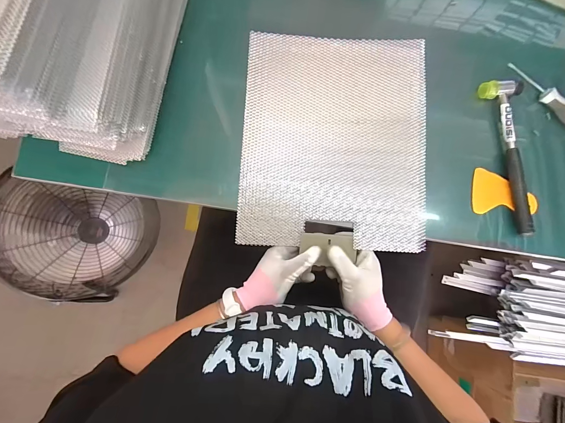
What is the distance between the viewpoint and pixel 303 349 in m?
0.277

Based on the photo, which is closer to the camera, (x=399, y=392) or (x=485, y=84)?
(x=399, y=392)

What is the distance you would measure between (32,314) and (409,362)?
71.71 inches

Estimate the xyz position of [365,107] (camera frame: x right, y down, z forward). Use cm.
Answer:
(13.0, -16.1, 44.0)

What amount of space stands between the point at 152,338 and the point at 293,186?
28.5cm

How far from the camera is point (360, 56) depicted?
44.9 centimetres

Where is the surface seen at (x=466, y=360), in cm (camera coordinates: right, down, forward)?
(52.0, 42.1, 77.1)

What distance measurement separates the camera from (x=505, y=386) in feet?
2.092

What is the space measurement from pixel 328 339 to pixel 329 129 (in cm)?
30.0

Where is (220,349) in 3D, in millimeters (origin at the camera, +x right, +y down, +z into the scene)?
(-57, 127, 257)

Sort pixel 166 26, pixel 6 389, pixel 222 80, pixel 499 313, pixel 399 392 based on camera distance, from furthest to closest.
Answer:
pixel 6 389 → pixel 222 80 → pixel 499 313 → pixel 166 26 → pixel 399 392

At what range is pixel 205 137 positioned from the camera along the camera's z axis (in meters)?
0.745

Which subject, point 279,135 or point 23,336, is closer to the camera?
point 279,135

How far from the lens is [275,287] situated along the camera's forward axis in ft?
1.253

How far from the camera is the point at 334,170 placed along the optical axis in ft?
1.403

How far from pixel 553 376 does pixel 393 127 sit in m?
1.038

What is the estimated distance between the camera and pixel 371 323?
37.8cm

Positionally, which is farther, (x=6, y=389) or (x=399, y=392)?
(x=6, y=389)

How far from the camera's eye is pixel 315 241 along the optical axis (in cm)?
41.8

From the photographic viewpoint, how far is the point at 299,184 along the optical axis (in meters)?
0.426

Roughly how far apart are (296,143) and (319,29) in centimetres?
36.5

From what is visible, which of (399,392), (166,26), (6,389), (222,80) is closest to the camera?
(399,392)

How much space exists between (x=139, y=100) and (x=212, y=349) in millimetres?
323
